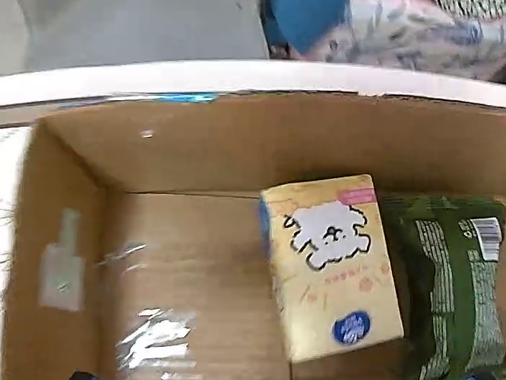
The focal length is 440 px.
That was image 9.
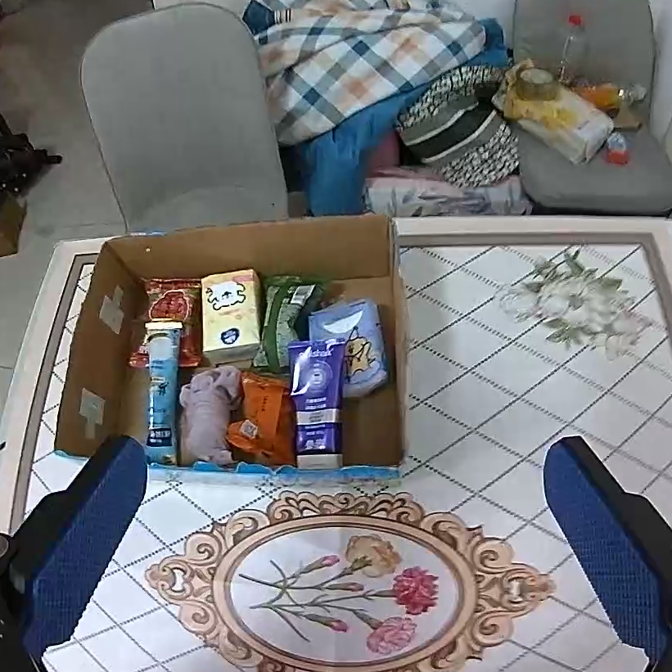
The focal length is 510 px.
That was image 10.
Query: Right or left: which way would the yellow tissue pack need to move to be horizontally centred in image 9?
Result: Left.
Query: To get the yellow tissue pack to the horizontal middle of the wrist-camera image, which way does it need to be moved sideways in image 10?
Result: Right.
